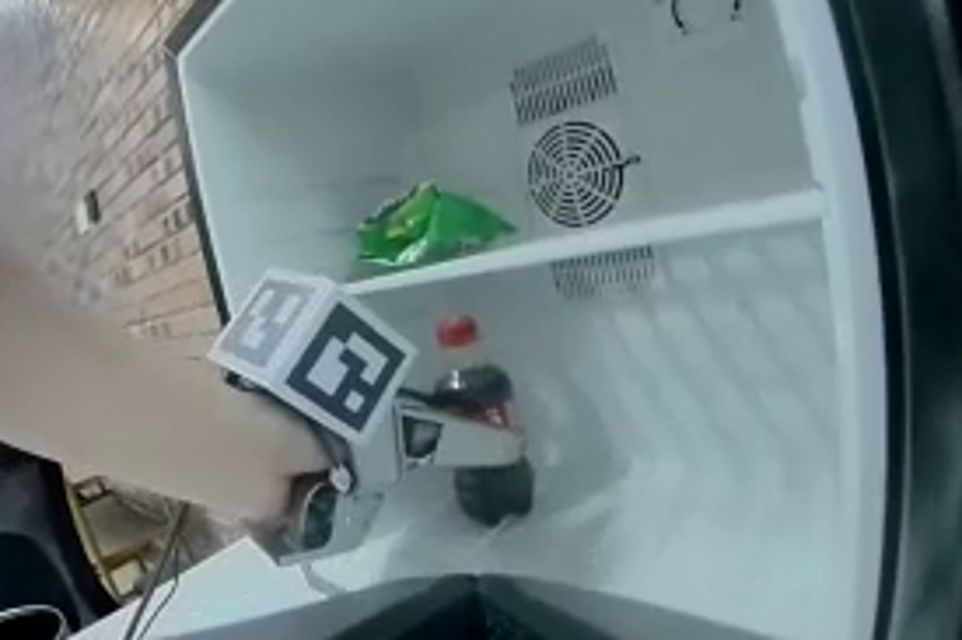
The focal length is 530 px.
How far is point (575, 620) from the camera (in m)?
0.084
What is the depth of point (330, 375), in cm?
26.7
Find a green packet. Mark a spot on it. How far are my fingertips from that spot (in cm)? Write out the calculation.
Where the fingertips would meet: at (445, 556), depth ≈ 10.7 cm
Green packet: at (421, 229), depth ≈ 38.0 cm
Forward = object depth - fingertip depth = 38.0 - 10.7 = 27.3 cm
Right of the fingertips ≈ -3.5 cm
Down from the fingertips ≈ -11.1 cm
Straight-line distance = √(forward² + right² + down²) = √(27.3² + (-3.5)² + (-11.1)²) = 29.7 cm
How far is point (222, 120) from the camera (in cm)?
36.0
